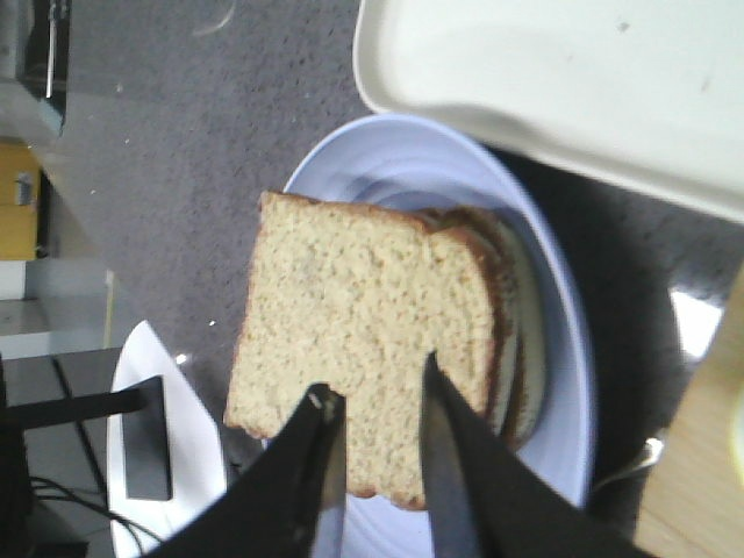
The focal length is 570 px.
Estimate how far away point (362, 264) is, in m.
0.224
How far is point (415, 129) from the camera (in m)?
0.235
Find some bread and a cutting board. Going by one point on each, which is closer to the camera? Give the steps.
Bread: pixel (360, 290), depth ≈ 22.4 cm
Cutting board: pixel (691, 516), depth ≈ 16.4 cm
Comparison: 16.4 < 22.4
Closer to the camera: cutting board
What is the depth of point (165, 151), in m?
0.519
